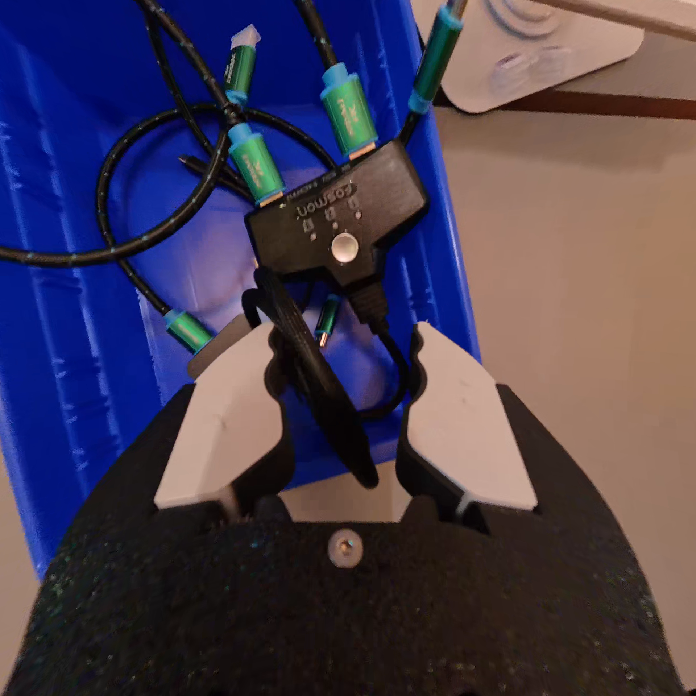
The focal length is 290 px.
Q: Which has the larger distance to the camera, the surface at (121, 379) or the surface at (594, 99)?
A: the surface at (594, 99)
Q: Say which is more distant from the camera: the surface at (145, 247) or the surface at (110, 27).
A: the surface at (110, 27)
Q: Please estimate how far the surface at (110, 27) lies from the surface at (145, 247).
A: 14.2 cm
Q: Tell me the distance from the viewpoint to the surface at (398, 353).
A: 19.1 cm
